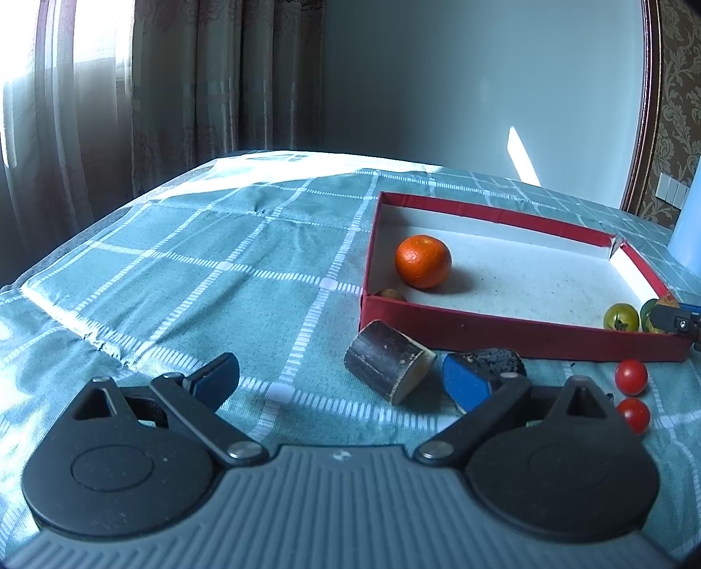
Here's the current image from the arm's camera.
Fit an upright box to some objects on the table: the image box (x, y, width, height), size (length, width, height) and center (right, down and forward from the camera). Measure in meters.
1. dark purple cylindrical piece: [344, 320, 92, 85]; [0.036, 0.028, 0.031]; [0.018, 0.042, 0.160] m

